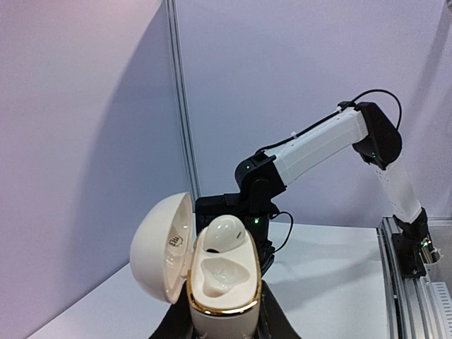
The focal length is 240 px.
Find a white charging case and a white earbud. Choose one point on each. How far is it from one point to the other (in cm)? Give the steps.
White charging case: pixel (223, 280), depth ≈ 6.8 cm
White earbud: pixel (224, 233), depth ≈ 8.0 cm
Gap across the image ≈ 1.2 cm
Depth gap = 8.0 − 6.8 = 1.2 cm
Straight-line distance = √(gap across the image² + depth gap²) = √(1.2² + 1.2²) = 1.7 cm
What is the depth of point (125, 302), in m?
0.49
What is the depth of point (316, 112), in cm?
71.1
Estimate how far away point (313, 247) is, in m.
0.63
